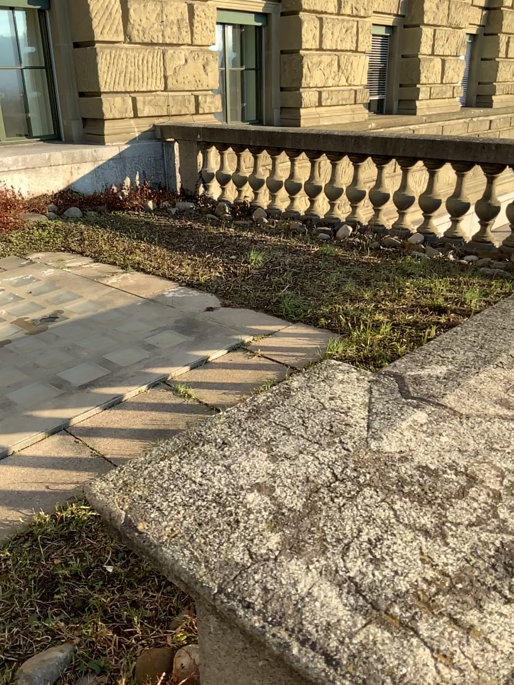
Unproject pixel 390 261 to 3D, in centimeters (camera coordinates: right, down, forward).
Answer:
(90, -54, 405)

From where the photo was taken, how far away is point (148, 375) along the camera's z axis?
8.76 ft

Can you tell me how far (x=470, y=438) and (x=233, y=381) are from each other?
1823 millimetres

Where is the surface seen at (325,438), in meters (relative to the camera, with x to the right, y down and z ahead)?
(0.09, 0.13, 0.83)

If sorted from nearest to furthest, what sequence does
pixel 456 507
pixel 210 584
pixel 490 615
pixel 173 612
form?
pixel 490 615 < pixel 210 584 < pixel 456 507 < pixel 173 612

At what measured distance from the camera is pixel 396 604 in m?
0.58

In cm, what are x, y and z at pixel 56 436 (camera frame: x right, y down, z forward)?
(-76, 35, 229)

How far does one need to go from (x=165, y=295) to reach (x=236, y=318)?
0.56 metres

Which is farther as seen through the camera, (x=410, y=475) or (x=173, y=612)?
(x=173, y=612)

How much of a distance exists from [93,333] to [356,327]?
1.35m

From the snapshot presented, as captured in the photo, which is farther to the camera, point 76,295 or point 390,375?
point 76,295

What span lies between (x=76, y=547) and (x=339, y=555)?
53.4 inches

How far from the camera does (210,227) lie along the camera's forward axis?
16.3 feet

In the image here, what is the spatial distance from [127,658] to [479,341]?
43.4 inches

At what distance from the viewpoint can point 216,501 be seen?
709mm

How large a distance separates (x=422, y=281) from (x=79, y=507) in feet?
8.12

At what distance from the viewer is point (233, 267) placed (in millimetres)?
4036

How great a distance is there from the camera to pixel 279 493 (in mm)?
718

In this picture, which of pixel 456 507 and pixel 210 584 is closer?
pixel 210 584

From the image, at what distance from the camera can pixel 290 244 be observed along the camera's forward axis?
4.47m

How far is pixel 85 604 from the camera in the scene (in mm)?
1590

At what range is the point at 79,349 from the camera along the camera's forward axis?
2.91 meters

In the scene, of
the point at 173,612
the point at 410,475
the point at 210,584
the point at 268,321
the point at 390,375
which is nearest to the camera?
the point at 210,584
